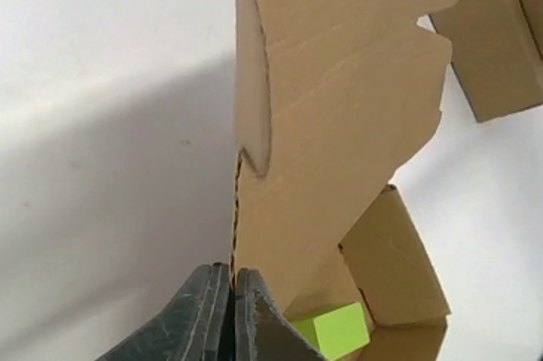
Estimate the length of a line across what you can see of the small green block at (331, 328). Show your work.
Real size: about 2.5 cm
Edges: (326, 313), (340, 357)
Apparent size = sqrt((340 - 326)^2 + (357 - 313)^2) = 46 px
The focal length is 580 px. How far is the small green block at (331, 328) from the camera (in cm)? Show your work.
Depth = focal length * real size / apparent size = 580 * 2.5 / 46 = 31.5 cm
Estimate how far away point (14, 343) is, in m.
0.23
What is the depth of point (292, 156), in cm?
18.1
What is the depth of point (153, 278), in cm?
27.6
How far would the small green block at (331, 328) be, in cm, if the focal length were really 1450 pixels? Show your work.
Depth = focal length * real size / apparent size = 1450 * 2.5 / 46 = 78.8 cm
